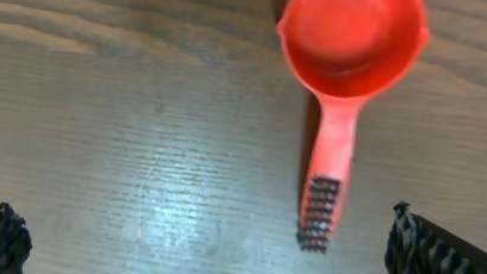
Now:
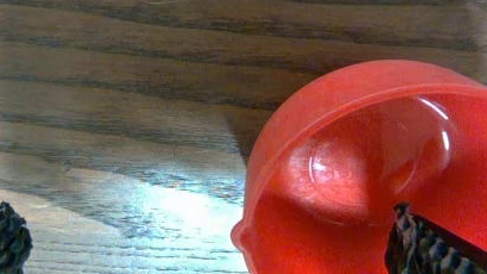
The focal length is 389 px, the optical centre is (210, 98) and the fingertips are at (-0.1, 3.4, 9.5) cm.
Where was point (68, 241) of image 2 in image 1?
[176, 68]
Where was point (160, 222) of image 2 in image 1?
[230, 58]
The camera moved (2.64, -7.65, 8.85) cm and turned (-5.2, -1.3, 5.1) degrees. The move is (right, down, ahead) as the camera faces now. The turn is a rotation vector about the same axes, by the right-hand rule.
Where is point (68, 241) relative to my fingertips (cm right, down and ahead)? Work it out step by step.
Same point in image 1: (176, 68)
Lens distortion: small
With the camera's turn undone = (176, 68) rotated by (5.2, 1.3, -5.1) degrees = (180, 35)
Disparity in y = 35 - 241 = -206 px
Pixels from centre = 35 - 98 = -63 px
Depth = (focal length * move down - pixels from centre * move ahead) / disparity = (389 * (-7.65) - (-63) * 8.85) / (-206) = (-2975.85 - (-557.55)) / (-206) = -2418.3 / (-206) = 11.7 cm
Right of the camera = (x - centre x) * depth / focal length = (68 - 210) * 11.7 / 389 = -4.3 cm
Down from the camera = (y - centre y) * depth / focal length = (241 - 98) * 11.7 / 389 = 4.3 cm
From the fingertips = (right, down, depth) - fingertips = (-4.3, 4.3, 11.7) - (-0.1, 3.4, 9.5) = (-4.2, 0.9, 2.2) cm
Between the fingers? no
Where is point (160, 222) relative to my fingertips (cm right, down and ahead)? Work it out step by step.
Same point in image 1: (230, 58)
Lens distortion: small
With the camera's turn undone = (230, 58) rotated by (5.2, 1.3, -5.1) degrees = (234, 20)
Disparity in y = 20 - 222 = -202 px
Pixels from centre = 20 - 98 = -78 px
Depth = (focal length * move down - pixels from centre * move ahead) / disparity = (389 * (-7.65) - (-78) * 8.85) / (-202) = (-2975.85 - (-690.3)) / (-202) = -2285.55 / (-202) = 11.3 cm
Right of the camera = (x - centre x) * depth / focal length = (160 - 210) * 11.3 / 389 = -1.5 cm
Down from the camera = (y - centre y) * depth / focal length = (222 - 98) * 11.3 / 389 = 3.6 cm
From the fingertips = (right, down, depth) - fingertips = (-1.5, 3.6, 11.3) - (-0.1, 3.4, 9.5) = (-1.4, 0.2, 1.8) cm
Between the fingers? maybe
